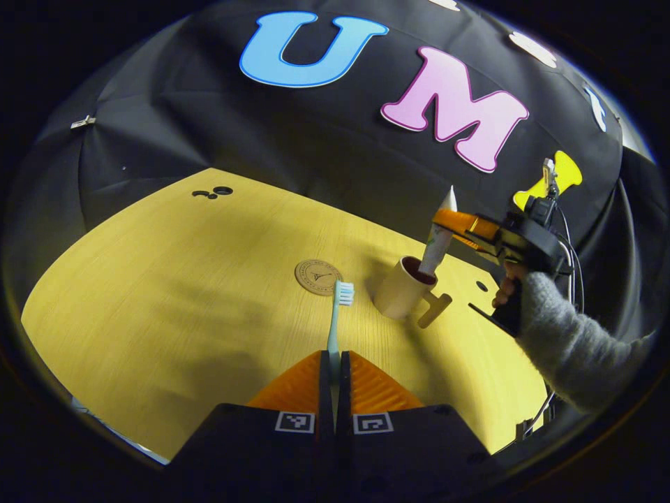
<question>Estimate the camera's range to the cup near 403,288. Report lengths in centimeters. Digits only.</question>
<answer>34.6</answer>
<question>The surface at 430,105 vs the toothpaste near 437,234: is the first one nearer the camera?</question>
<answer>nope</answer>
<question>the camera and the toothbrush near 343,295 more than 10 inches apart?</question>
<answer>nope</answer>
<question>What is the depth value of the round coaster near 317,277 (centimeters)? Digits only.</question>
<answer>40.6</answer>
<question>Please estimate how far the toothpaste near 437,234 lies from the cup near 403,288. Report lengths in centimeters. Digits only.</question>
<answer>11.2</answer>
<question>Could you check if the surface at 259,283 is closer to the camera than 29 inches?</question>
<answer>yep</answer>
